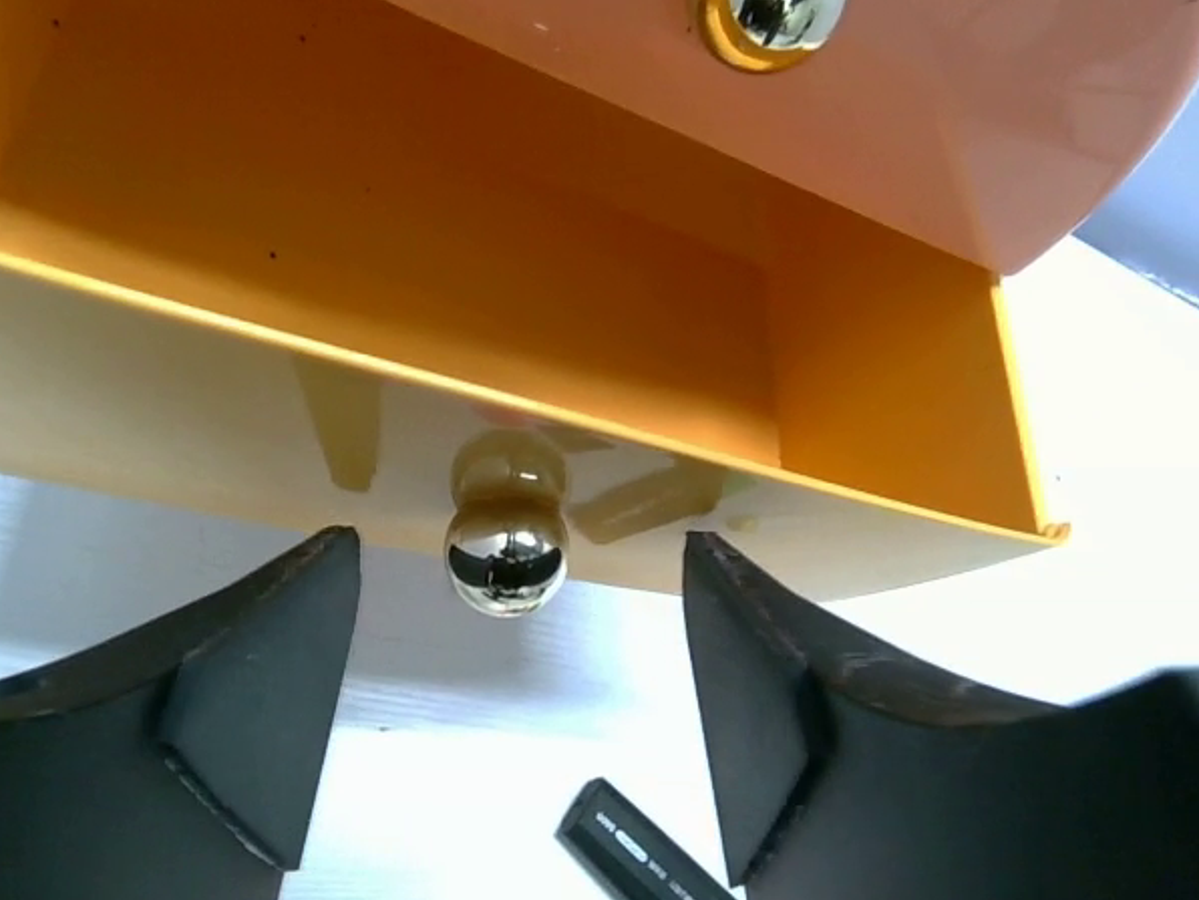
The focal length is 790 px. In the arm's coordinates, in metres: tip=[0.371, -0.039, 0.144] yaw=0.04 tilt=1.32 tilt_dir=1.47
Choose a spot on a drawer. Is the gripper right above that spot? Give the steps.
Drawer: pixel (421, 270)
Where the gripper would land: (517, 547)
Gap right in the picture ≈ -0.013 m
Gap up in the picture ≈ 0.080 m
Picture right, in the arm's axes = (cos(yaw), sin(yaw)) = (cos(0.04), sin(0.04)) = (0.999, 0.040)
Picture up, in the arm's axes = (-sin(yaw), cos(yaw)) = (-0.040, 0.999)
Move = gap right * picture right + gap up * picture up = -0.013 * (0.999, 0.040) + 0.080 * (-0.040, 0.999) = (-0.016, 0.079) m
Goal = tip + move = (0.371, -0.039) + (-0.016, 0.079) = (0.355, 0.040) m
Distance to move = sqrt((-0.016)^2 + 0.079^2) = 0.081 m
Lined up (within 0.02 m)? 0.081 >= 0.02, so no
